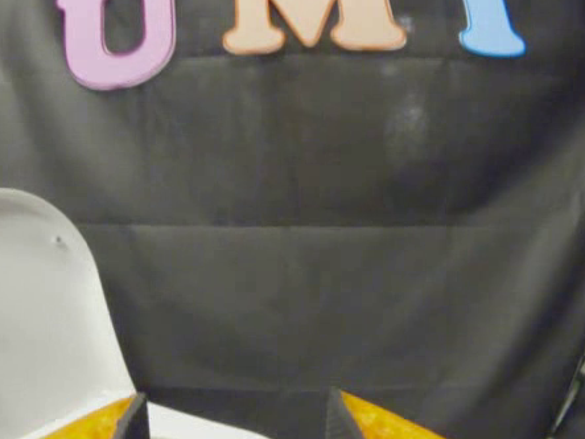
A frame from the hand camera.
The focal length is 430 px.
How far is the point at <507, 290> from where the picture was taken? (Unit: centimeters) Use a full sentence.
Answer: Relative to the camera, the point at <507, 290> sits at a depth of 76.1cm.
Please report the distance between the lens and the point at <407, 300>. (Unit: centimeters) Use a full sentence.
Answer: From the viewpoint of this photo, the point at <407, 300> is 77.1cm away.
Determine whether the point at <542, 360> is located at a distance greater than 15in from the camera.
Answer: yes
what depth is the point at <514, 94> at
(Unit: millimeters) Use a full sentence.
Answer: The camera sees the point at <514, 94> at a depth of 728mm.
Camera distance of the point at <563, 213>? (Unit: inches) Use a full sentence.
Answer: The estimated depth of the point at <563, 213> from the camera is 29.7in.
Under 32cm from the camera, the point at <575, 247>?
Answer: no
